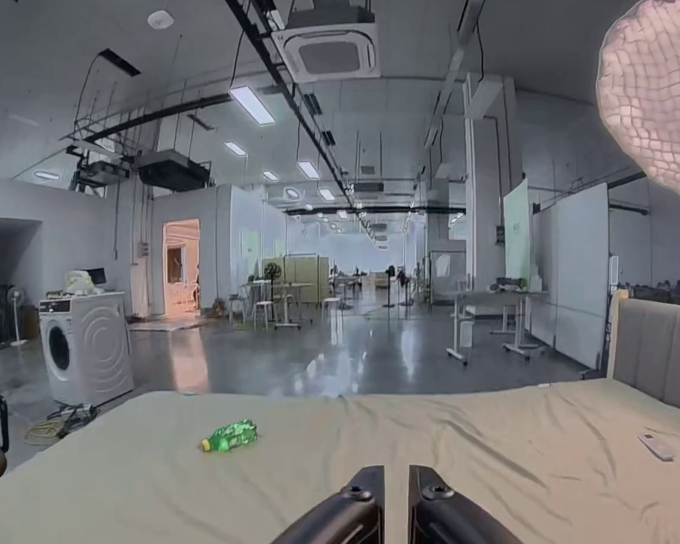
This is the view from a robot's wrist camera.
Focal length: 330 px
Is point (347, 165) less than 6 m away from where the picture was taken? Yes or no?
No
the depth at point (187, 108) (m)?
Roughly 4.82 m.
Work out how far point (611, 456) is from the camera's viewpoint. [m]
About 0.53 m from the camera.
What's nearer the camera in this picture, point (494, 486) or point (166, 78)?
Point (494, 486) is the nearer one.
Work out how far point (169, 344) is from the camera's viewpoint. [m]
Close to 4.67 m.
How far away from the viewer does point (236, 88) sit (m)?
Its depth is about 4.04 m.
